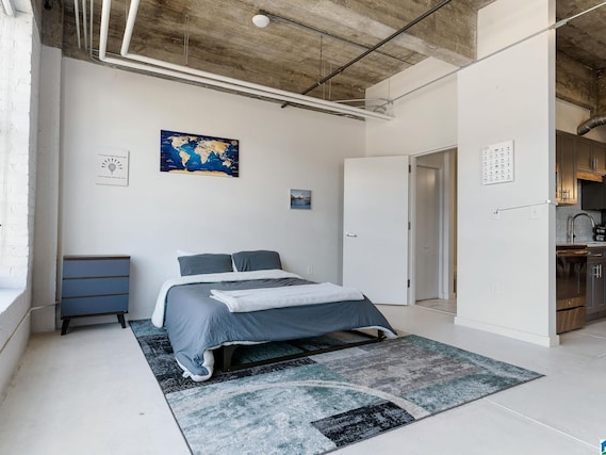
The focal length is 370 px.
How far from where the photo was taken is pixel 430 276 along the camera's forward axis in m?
6.02

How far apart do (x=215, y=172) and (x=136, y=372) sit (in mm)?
2835

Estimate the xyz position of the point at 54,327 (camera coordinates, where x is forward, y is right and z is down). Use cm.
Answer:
(389, -261, 105)

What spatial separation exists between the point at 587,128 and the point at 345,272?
12.9 ft

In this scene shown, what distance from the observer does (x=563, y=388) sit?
249 cm

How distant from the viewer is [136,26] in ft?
13.9

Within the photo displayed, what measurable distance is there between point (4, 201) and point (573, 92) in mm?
6927

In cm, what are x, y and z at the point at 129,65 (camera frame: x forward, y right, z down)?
(365, -171, -160)

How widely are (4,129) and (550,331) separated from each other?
16.8 feet

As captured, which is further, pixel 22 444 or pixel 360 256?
pixel 360 256

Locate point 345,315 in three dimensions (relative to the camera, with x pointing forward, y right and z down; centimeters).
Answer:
(333, 38, 79)

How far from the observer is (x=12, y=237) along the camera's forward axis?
311cm

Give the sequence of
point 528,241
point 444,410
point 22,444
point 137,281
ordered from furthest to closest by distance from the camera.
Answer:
point 137,281 → point 528,241 → point 444,410 → point 22,444

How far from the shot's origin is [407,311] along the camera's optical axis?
16.4ft

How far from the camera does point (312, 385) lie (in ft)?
8.22

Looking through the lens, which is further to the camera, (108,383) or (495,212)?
(495,212)

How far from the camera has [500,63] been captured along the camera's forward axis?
3.92m

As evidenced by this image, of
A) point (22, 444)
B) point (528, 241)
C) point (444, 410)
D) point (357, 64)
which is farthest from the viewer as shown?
point (357, 64)

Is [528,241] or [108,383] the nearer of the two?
[108,383]

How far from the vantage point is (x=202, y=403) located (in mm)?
2234

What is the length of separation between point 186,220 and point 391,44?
11.1ft

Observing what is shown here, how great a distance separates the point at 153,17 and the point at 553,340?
17.2 feet

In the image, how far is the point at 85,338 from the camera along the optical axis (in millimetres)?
3578
